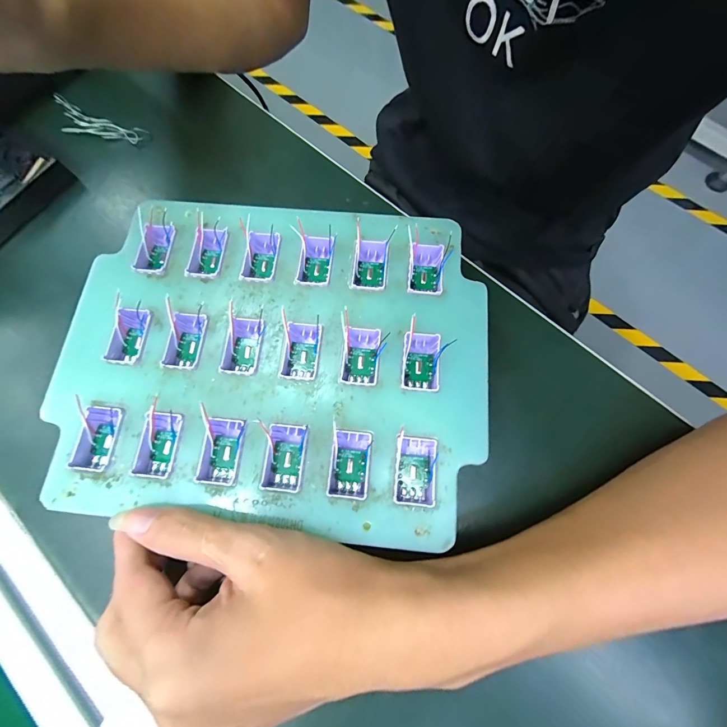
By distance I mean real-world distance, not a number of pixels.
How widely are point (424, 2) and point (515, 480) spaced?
33.7 centimetres

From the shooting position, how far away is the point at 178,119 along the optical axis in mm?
265

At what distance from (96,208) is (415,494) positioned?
30.6 centimetres

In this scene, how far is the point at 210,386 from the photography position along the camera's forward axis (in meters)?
0.168

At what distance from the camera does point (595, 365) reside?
0.200 m

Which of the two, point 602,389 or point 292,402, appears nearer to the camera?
point 292,402

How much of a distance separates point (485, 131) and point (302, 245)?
21.7 centimetres

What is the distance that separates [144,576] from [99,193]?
0.879ft

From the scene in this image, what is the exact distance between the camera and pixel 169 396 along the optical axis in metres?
0.167

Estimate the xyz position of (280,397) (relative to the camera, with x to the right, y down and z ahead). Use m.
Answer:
(-0.043, 0.018, 0.166)

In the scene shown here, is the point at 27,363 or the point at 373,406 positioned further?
the point at 27,363

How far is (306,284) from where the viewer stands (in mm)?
183

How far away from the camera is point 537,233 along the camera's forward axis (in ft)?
1.189

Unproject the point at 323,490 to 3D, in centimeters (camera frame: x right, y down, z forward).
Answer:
(-1.9, 6.1, 15.3)

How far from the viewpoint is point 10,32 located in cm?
14.2

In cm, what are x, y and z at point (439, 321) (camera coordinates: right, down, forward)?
(4.1, -2.3, 17.4)

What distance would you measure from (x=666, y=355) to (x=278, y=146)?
1.196m

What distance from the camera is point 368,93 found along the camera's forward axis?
1.061m

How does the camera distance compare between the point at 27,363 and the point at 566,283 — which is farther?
the point at 566,283

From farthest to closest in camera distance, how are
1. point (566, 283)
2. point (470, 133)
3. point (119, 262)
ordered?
point (566, 283) > point (470, 133) > point (119, 262)

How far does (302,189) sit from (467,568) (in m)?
0.259

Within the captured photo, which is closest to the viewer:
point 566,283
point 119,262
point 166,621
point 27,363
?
point 166,621

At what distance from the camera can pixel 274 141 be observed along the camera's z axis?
0.251 m
